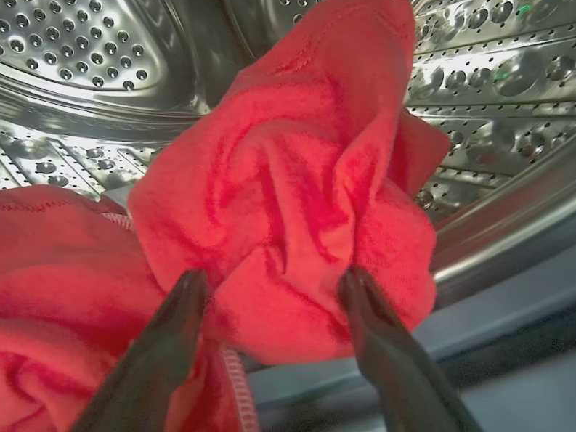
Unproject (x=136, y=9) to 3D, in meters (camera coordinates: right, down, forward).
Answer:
(-0.138, -0.188, 0.327)

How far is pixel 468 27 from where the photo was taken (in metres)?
0.314

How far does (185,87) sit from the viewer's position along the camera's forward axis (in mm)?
376

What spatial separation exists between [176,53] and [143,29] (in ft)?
0.116

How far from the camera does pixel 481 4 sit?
0.983 feet

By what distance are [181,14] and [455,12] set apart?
246 millimetres

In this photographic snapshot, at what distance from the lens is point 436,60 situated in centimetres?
35.0

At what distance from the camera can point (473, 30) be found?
0.310m

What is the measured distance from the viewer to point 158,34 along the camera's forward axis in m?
0.343

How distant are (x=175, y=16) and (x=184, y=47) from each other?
28 millimetres

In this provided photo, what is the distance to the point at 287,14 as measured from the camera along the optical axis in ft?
1.195

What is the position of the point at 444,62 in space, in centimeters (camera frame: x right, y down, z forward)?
(14.4, -14.1, 34.1)

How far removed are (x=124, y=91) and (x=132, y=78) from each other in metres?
0.015

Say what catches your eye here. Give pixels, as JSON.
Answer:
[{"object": "red clothes", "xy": [302, 186]}]

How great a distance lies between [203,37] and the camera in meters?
0.359
